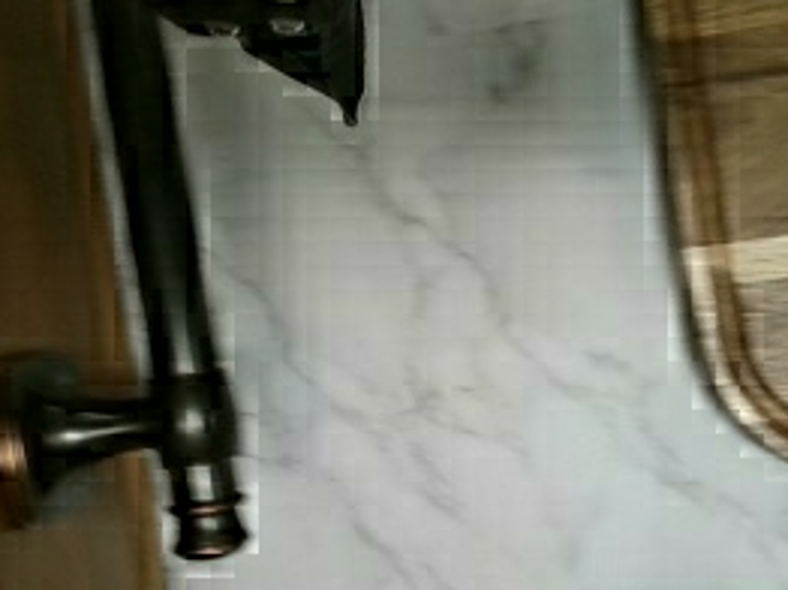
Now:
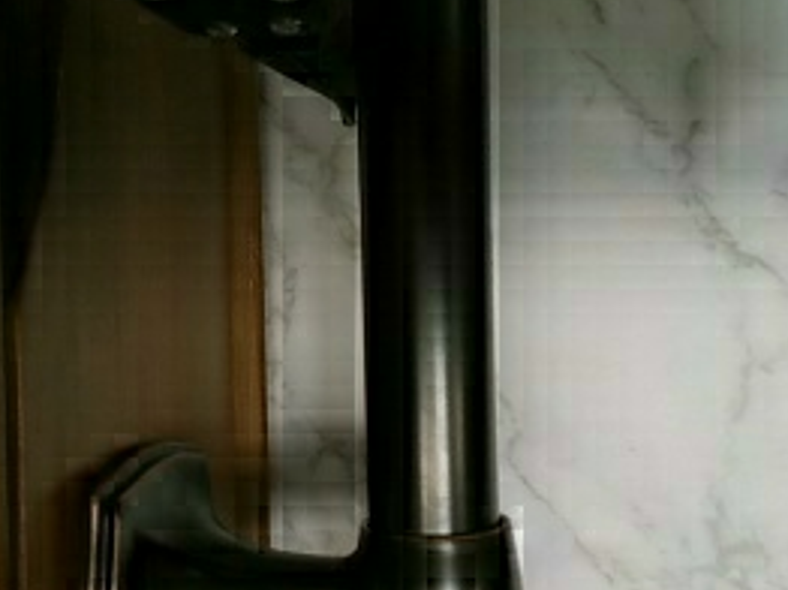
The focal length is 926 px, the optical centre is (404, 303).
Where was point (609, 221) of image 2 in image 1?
[327, 206]
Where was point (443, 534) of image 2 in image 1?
[182, 374]
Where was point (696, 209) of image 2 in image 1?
[375, 190]
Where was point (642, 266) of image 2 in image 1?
[349, 231]
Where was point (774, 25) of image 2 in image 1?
[410, 75]
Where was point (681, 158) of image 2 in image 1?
[365, 162]
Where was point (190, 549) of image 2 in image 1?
[54, 398]
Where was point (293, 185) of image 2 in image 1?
hidden
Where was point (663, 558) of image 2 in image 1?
[383, 409]
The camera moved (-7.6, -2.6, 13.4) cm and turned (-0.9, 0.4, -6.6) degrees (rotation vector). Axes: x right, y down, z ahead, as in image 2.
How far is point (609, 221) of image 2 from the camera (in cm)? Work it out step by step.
In image 1: (327, 206)
Lens distortion: small
With the camera's turn undone = (327, 206) rotated by (0.9, -0.4, 6.6) degrees = (333, 183)
Shift in x = 333 - 609 = -276 px
Pixels from centre = 333 - 404 = -71 px
Depth = (focal length × move right - pixels from centre × move ahead) / shift = (926 × (-7.6) - (-71) × 13.4) / (-276) = (-7037.6 - (-951.4)) / (-276) = -6086.2 / (-276) = 22.1 cm
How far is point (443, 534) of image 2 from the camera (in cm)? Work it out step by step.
In image 1: (182, 374)
Lens distortion: small
With the camera's turn undone = (182, 374) rotated by (0.9, -0.4, 6.6) degrees = (169, 333)
Shift in x = 169 - 443 = -274 px
Pixels from centre = 169 - 404 = -235 px
Depth = (focal length × move right - pixels from centre × move ahead) / shift = (926 × (-7.6) - (-235) × 13.4) / (-274) = (-7037.6 - (-3149)) / (-274) = -3888.6 / (-274) = 14.2 cm
